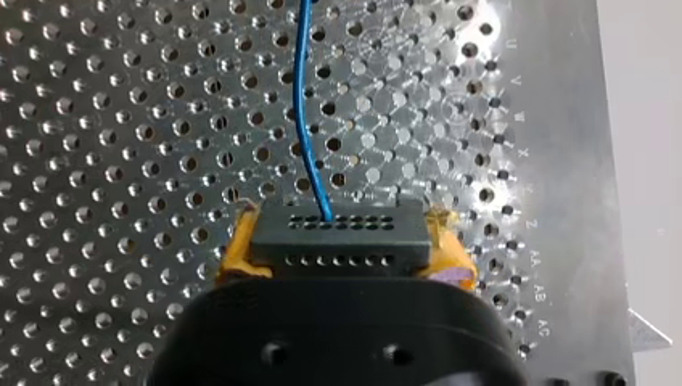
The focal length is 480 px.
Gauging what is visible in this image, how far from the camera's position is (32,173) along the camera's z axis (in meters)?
0.271

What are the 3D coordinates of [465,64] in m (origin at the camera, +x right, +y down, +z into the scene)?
(0.069, -0.079, 0.273)

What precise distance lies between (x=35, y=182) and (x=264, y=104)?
13.5 cm

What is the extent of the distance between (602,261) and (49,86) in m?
0.333

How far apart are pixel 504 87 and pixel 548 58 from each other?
0.097 ft

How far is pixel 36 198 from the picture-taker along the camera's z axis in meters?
0.271

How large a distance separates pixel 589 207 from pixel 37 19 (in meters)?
0.332

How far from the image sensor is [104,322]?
280mm

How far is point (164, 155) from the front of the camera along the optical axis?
27.2cm

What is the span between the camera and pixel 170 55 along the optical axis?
0.276m

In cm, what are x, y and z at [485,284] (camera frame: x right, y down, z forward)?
(8.4, 4.6, 28.9)

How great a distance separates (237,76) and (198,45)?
2.7cm

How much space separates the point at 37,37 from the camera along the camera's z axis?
0.887 feet

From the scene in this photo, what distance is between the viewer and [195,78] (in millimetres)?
270

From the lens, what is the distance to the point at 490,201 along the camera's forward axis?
283 millimetres

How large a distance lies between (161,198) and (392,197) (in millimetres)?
131

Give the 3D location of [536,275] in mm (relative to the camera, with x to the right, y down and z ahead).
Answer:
(114, 41, 287)

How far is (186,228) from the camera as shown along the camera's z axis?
0.278 meters
